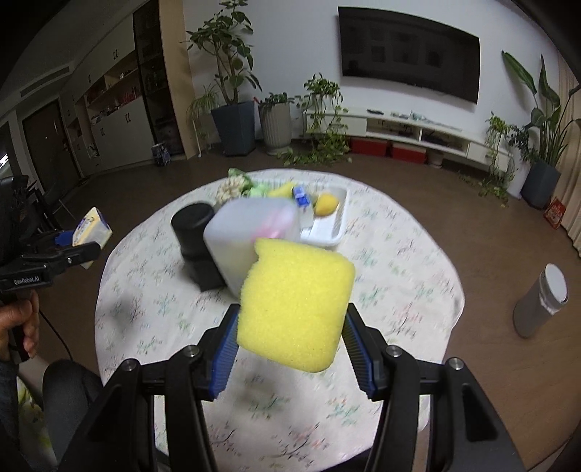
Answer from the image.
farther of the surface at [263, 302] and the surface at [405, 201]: The surface at [405, 201]
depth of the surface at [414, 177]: 1.5 m
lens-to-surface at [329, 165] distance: 1.7 m
